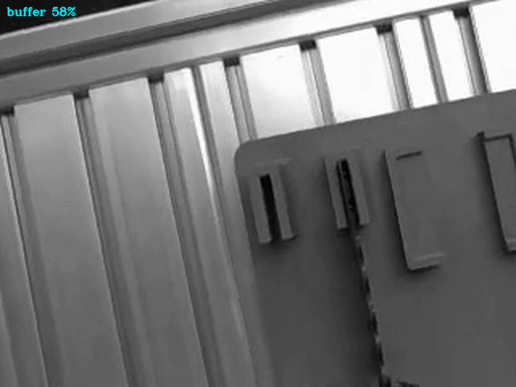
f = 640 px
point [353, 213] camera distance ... 29.1 cm
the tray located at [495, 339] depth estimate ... 30.2 cm
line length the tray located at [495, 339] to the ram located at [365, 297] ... 6.7 cm
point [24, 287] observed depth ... 33.8 cm
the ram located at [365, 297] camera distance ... 30.4 cm
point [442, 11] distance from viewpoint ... 31.0 cm
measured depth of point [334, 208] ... 29.2 cm
